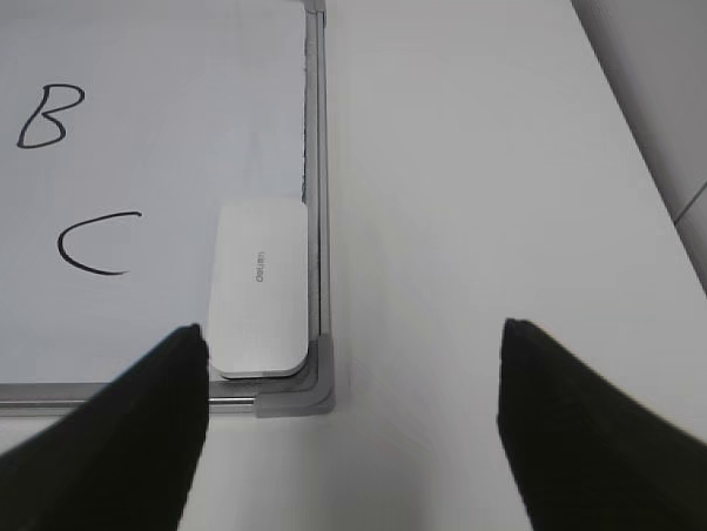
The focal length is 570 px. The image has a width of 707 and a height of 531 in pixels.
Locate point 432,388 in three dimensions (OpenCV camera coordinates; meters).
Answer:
(0.049, 0.076, 0.363)

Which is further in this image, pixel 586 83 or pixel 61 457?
pixel 586 83

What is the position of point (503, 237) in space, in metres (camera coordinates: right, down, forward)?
(0.112, -0.021, 0.430)

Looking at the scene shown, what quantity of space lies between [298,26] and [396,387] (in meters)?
0.369

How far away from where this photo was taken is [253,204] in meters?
0.402

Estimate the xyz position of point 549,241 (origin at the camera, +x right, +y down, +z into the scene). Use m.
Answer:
(0.146, -0.018, 0.430)

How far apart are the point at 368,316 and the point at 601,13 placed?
428 mm

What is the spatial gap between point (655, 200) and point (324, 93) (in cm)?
28.8

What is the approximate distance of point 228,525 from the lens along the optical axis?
1.040ft

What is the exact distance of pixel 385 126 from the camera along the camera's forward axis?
49.0cm

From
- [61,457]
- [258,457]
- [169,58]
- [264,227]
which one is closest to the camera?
[61,457]

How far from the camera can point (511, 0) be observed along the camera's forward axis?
1.983 ft

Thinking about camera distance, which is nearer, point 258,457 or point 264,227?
point 258,457

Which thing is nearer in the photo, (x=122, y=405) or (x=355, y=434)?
(x=122, y=405)

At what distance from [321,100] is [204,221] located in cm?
16.0

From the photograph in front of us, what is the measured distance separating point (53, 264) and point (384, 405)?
23.9cm

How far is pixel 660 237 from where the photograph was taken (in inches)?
17.21

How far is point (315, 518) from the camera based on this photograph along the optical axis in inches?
12.61

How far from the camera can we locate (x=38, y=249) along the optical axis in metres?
0.397

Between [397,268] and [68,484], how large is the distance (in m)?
0.349

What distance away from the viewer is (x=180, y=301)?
0.381 m

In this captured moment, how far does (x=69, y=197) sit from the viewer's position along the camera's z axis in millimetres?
423

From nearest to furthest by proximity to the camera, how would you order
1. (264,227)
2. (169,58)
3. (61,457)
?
(61,457) < (264,227) < (169,58)
